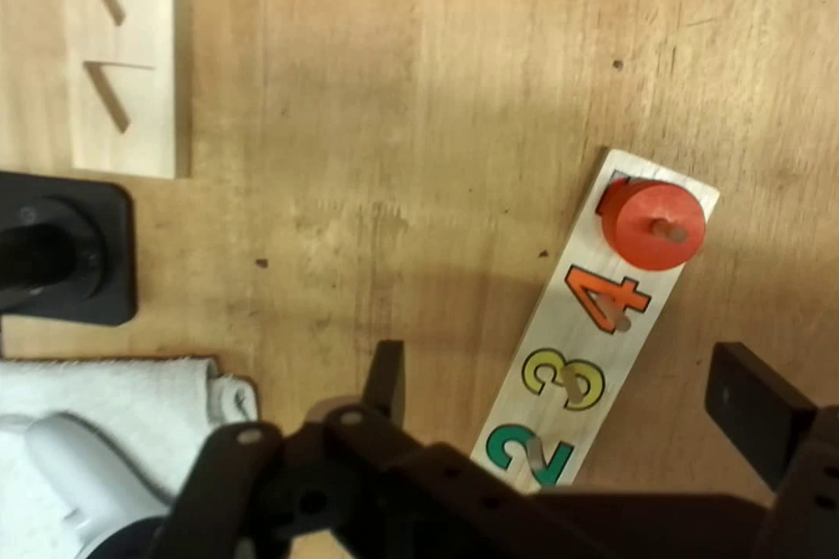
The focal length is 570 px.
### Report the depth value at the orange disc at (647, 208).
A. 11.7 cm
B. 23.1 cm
B

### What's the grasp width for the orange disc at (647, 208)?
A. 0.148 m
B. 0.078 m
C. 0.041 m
C

